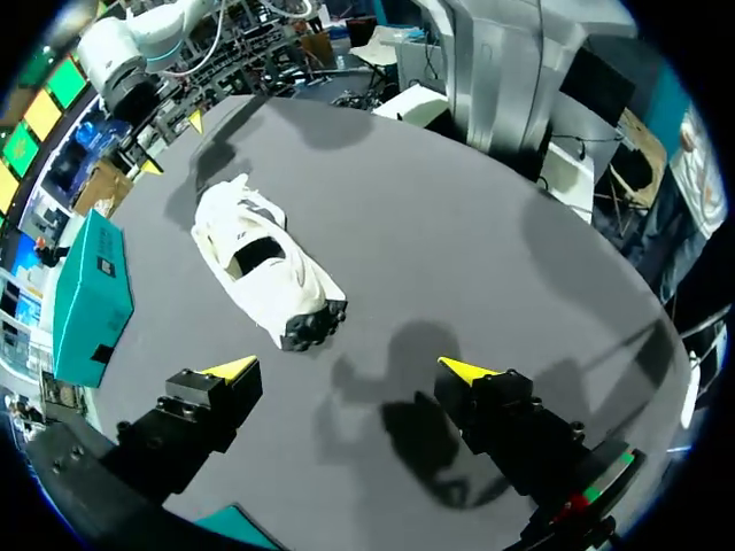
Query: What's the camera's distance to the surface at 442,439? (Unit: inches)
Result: Depth: 7.3in.
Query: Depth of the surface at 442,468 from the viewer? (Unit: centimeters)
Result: That's 17.2cm.
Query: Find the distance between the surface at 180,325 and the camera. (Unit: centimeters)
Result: The surface at 180,325 sits about 28.9cm away.
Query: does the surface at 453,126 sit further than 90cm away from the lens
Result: no
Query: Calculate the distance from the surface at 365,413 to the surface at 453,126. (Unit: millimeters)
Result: 829mm
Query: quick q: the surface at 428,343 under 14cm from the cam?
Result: no
